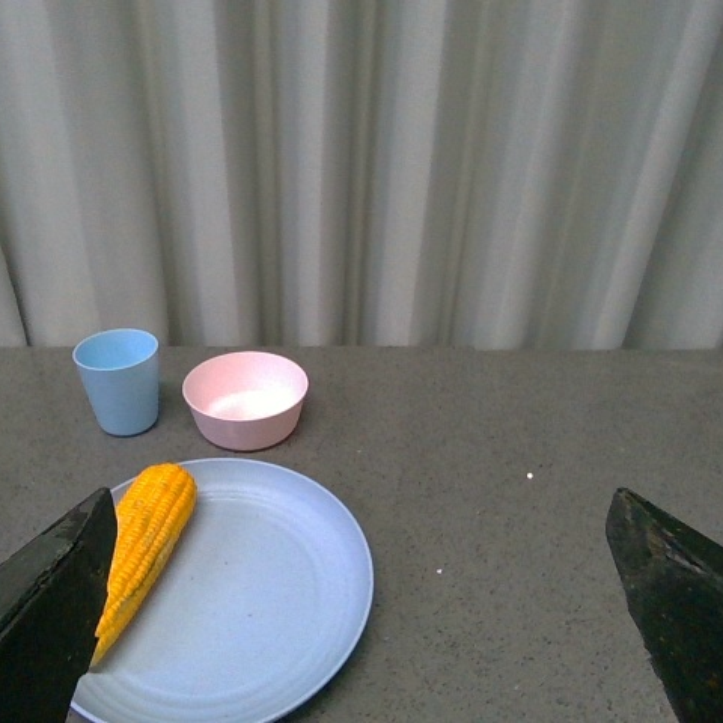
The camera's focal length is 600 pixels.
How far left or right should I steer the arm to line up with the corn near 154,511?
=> left: 11.1 centimetres
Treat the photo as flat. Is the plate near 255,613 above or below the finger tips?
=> below
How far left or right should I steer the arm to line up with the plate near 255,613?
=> left: 3.9 centimetres
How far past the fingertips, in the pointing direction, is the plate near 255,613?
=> 18.7 centimetres
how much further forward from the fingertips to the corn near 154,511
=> 23.8 centimetres
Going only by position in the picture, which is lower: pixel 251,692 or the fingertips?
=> pixel 251,692
